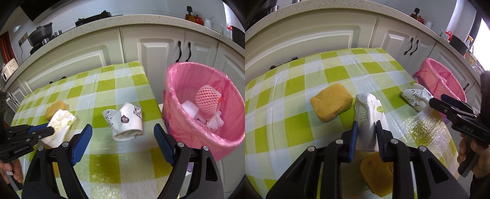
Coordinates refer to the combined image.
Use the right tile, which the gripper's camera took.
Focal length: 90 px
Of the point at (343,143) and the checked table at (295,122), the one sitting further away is the checked table at (295,122).
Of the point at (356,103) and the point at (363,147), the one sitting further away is the point at (356,103).
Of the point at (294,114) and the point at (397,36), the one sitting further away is the point at (397,36).
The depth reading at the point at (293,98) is 0.159m.
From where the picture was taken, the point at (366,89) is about 0.213m away.
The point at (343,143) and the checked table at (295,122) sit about 0.128m from each other.
